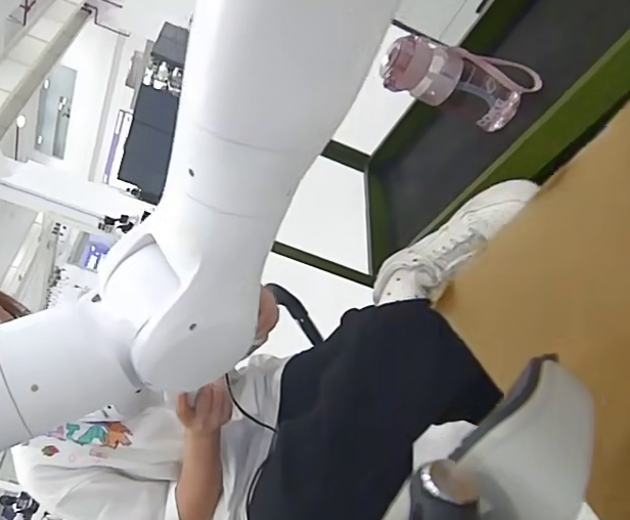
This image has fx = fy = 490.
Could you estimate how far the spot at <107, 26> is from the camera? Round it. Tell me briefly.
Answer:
645 centimeters from the camera.
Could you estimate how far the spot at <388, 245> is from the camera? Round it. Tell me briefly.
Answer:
100 centimeters from the camera.
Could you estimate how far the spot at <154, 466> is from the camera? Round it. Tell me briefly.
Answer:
71 centimeters from the camera.
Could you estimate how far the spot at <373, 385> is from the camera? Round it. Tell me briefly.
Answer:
60 centimeters from the camera.
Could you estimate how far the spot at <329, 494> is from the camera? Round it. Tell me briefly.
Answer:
57 centimeters from the camera.
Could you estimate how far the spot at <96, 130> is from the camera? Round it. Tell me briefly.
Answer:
622 centimeters from the camera.
